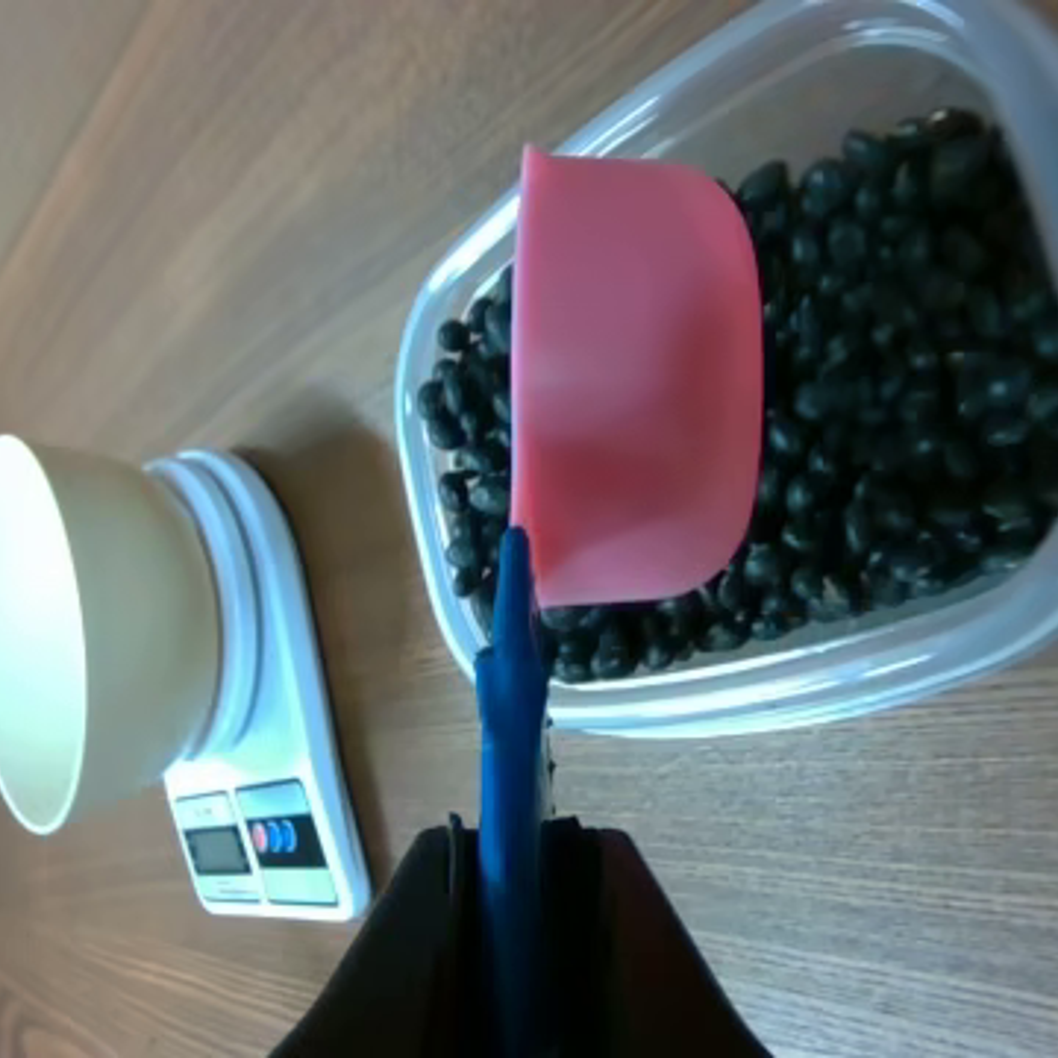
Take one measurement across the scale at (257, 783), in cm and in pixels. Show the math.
True size ≈ 21.1 cm
Edge pixels: (186, 454), (285, 917)
Size in the image = √((285 − 186)² + (917 − 454)²) = 473 px
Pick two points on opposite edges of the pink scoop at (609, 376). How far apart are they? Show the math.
True size ≈ 3.4 cm
Edge pixels: (512, 376), (759, 376)
Size in the image = 759 − 512 = 247 px
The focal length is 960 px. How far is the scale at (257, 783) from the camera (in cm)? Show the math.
Distance from the camera = focal length × true size ÷ size in the image = 960 × 21.1 ÷ 473 = 42.8 cm
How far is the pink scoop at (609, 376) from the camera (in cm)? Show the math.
Distance from the camera = focal length × true size ÷ size in the image = 960 × 3.4 ÷ 247 = 13.2 cm
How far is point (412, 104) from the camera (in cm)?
34.8
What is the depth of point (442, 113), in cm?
33.7
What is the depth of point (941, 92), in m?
0.166
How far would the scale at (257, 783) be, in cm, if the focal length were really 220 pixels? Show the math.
Distance from the camera = focal length × true size ÷ size in the image = 220 × 21.1 ÷ 473 = 9.8 cm
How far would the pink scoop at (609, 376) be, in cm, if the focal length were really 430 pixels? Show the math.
Distance from the camera = focal length × true size ÷ size in the image = 430 × 3.4 ÷ 247 = 5.9 cm
